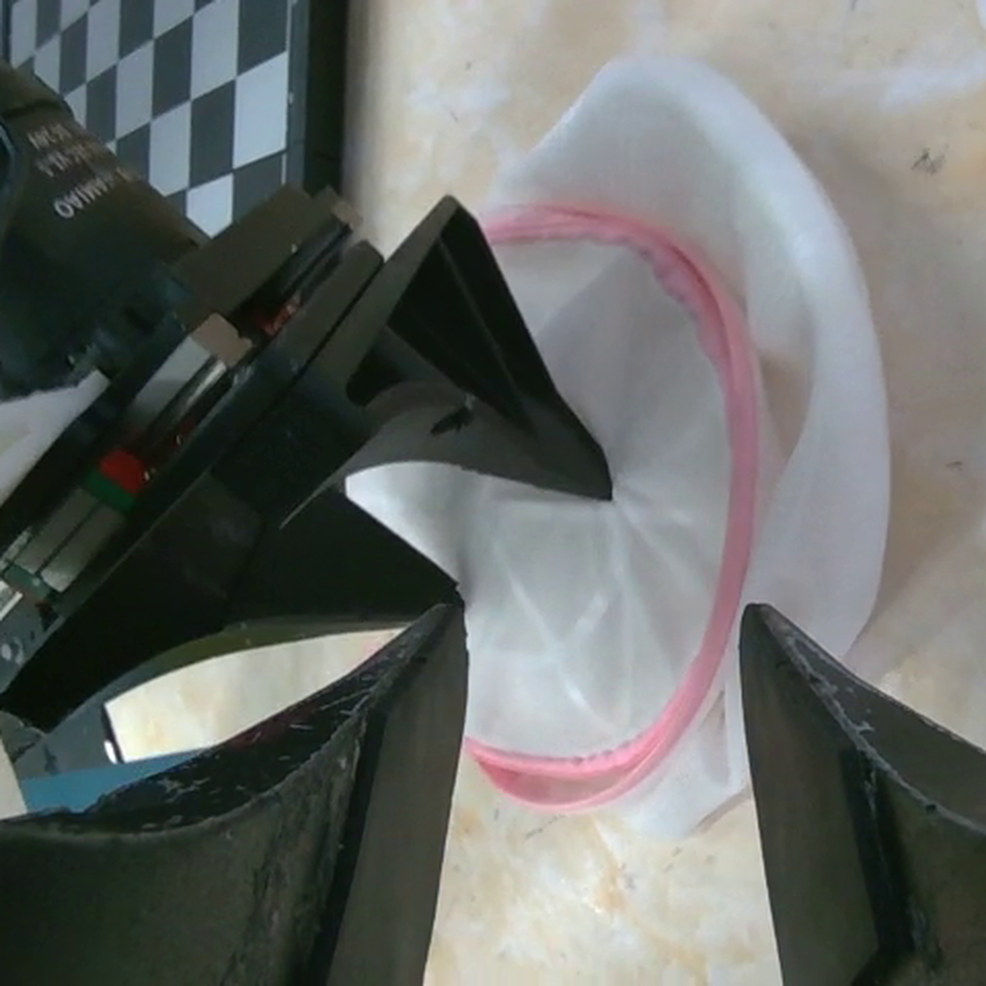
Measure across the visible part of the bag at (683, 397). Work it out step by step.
Actual size ≈ 18.4 cm
Edge pixels: (493, 779), (800, 163)
Apparent size = √((800 - 493)² + (779 - 163)²) = 688 px
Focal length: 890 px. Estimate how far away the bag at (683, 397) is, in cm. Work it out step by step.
Depth = focal length × actual size / apparent size = 890 × 18.4 / 688 = 23.8 cm
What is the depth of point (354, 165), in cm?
32.5
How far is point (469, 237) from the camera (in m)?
0.187
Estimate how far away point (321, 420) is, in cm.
11.7
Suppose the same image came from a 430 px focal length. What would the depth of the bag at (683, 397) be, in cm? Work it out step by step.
Depth = focal length × actual size / apparent size = 430 × 18.4 / 688 = 11.5 cm
